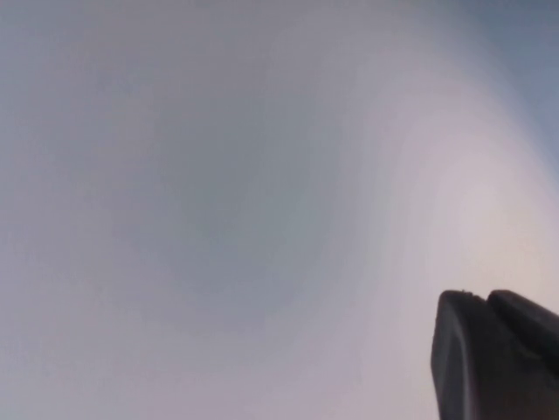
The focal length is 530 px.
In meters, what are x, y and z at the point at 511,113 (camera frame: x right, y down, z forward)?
(0.275, -0.122, 0.622)

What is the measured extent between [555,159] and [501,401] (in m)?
0.67

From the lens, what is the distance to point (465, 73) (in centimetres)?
58.6

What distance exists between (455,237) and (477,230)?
3.6 cm

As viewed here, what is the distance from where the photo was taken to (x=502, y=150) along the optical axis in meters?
0.60

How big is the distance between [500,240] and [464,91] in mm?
165

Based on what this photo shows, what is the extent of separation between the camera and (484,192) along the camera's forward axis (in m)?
0.56

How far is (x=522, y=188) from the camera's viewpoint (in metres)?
0.60

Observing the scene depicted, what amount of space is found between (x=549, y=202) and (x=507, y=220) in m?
0.09

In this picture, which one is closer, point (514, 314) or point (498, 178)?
point (514, 314)

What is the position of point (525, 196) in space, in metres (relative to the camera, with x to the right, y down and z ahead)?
(0.282, -0.024, 0.603)

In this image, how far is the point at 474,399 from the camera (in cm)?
6.9

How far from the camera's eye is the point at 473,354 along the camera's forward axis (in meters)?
0.08

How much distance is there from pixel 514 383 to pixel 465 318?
0.072 feet

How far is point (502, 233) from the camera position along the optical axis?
567 millimetres

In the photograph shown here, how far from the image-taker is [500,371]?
3.01 inches

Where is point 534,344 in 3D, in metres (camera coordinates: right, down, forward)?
(0.042, 0.020, 0.086)

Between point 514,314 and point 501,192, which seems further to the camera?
point 501,192

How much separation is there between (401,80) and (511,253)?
22.1cm

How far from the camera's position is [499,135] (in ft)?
1.97
